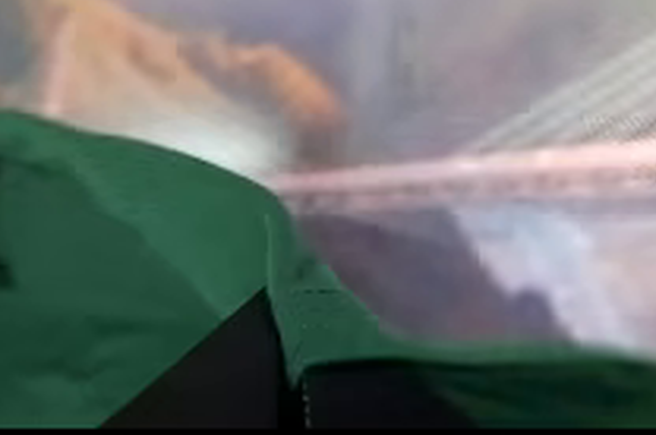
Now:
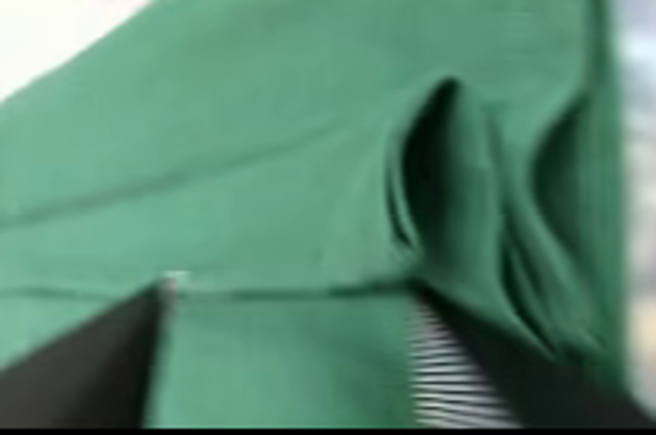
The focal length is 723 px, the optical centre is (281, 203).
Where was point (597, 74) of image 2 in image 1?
out of view
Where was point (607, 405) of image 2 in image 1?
on the gripper
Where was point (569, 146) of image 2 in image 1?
out of view
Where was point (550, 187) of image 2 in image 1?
out of view
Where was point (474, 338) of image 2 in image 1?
on the gripper
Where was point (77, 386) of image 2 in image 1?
on the gripper
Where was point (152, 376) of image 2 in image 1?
on the gripper
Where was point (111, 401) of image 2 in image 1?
on the gripper
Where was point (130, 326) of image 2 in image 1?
on the gripper
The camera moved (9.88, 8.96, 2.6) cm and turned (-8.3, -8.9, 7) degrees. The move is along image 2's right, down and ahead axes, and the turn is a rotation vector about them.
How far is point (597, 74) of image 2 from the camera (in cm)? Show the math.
Same point in image 1: out of view, so can't triangulate
Depth by eye ~ 18.3 cm
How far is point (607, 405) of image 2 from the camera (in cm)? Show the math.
Same point in image 1: it moves with the camera, so can't triangulate
Depth by eye ~ 12.8 cm
